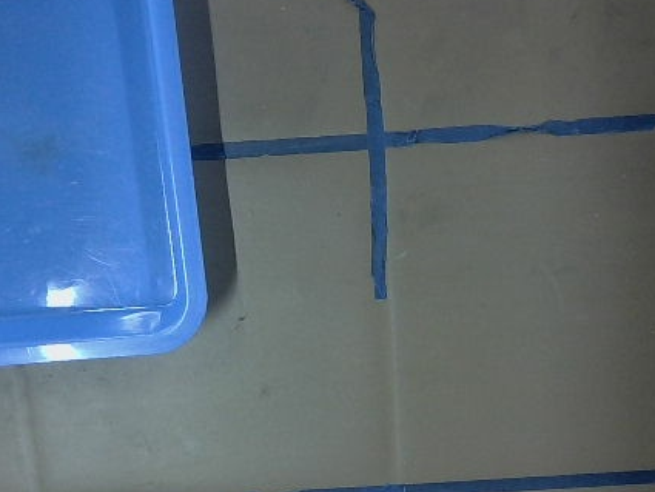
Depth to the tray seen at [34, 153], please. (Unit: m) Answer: 0.455m or so.
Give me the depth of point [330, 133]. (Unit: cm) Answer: 44.8cm from the camera.
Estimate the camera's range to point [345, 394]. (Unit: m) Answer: Around 0.480m.
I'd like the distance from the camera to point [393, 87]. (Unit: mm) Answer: It's 441mm away.
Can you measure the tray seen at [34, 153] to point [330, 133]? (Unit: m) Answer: Estimated: 0.187m.
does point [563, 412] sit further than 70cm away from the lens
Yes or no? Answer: No
